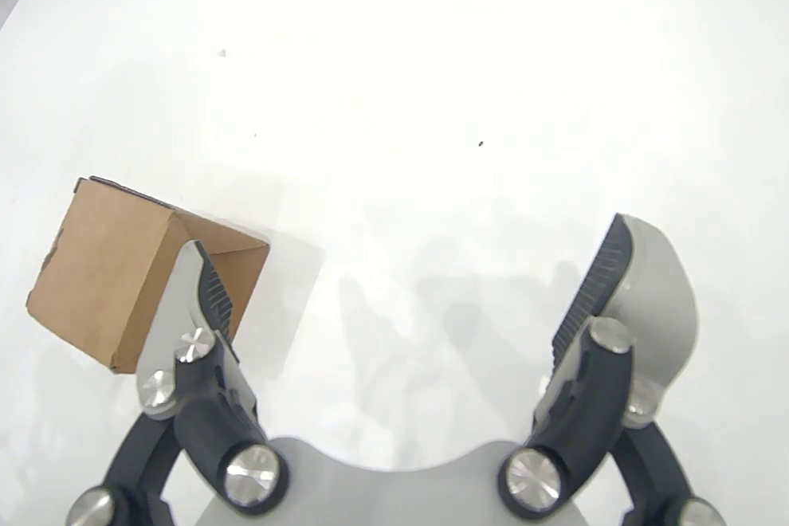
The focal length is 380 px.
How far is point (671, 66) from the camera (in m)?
0.213
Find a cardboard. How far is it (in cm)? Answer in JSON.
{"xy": [101, 281], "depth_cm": 18.2}
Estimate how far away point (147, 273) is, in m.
0.175
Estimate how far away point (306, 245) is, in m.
0.248
